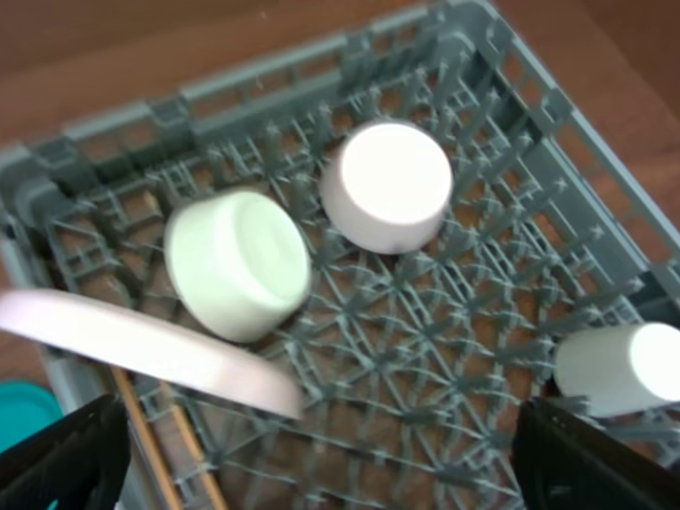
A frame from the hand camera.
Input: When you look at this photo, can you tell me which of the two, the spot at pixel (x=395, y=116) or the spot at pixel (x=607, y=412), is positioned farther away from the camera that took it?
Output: the spot at pixel (x=395, y=116)
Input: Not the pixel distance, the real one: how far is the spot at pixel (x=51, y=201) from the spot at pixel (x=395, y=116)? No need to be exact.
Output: 35 cm
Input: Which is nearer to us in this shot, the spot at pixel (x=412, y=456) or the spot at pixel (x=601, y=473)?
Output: the spot at pixel (x=601, y=473)
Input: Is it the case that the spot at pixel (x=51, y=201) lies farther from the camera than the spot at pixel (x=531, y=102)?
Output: no
